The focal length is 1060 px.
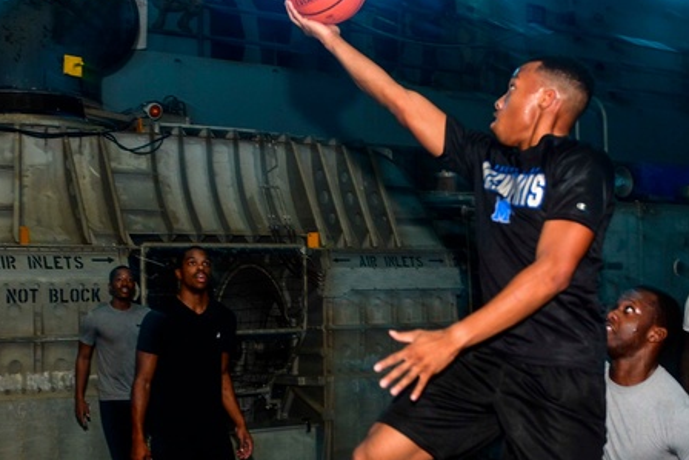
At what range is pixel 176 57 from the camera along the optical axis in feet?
48.4

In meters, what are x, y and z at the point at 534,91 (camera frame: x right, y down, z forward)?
(0.65, -0.47, 3.76)

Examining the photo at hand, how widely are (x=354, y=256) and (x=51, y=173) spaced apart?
3091mm

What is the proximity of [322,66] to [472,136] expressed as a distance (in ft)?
43.0

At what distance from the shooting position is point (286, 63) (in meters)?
17.1

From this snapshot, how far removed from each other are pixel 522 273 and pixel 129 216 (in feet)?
23.5

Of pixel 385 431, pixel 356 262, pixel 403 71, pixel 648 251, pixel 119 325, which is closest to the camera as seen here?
pixel 385 431

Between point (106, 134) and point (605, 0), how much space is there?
44.1ft

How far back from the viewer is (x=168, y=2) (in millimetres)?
14584

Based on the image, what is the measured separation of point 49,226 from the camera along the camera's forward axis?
953 centimetres

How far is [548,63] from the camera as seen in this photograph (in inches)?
149

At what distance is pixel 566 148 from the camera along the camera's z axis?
358cm

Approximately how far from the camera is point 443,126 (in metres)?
3.94

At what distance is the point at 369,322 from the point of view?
10750 millimetres

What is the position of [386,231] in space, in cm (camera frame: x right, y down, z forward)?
(45, 3, 1148)

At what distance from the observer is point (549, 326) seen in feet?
11.7

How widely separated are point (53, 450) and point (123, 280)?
1737 mm

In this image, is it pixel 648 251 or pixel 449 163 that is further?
pixel 648 251

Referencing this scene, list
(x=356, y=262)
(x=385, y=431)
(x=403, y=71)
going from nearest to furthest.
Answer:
(x=385, y=431) → (x=356, y=262) → (x=403, y=71)

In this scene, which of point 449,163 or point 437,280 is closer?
point 449,163

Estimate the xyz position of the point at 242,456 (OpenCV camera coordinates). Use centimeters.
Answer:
(-66, 146, 672)

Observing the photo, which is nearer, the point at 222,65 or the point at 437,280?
the point at 437,280

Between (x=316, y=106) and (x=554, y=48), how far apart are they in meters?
5.65
